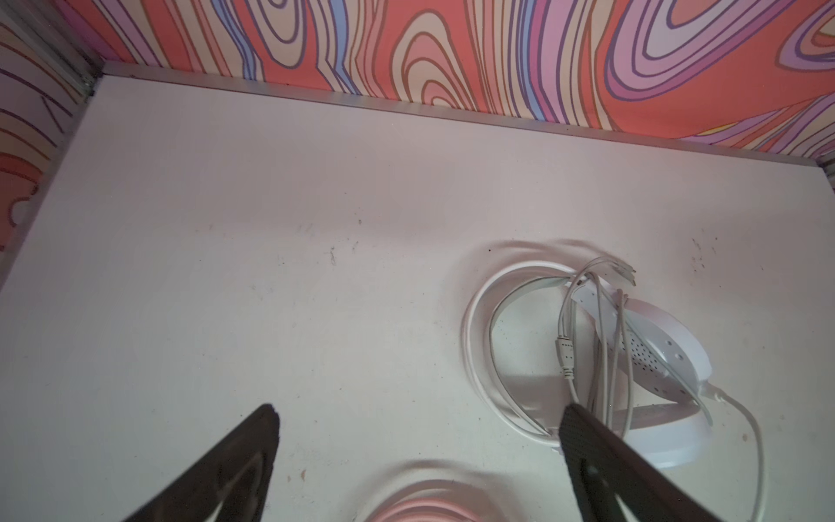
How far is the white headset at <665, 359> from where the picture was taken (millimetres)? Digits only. 269
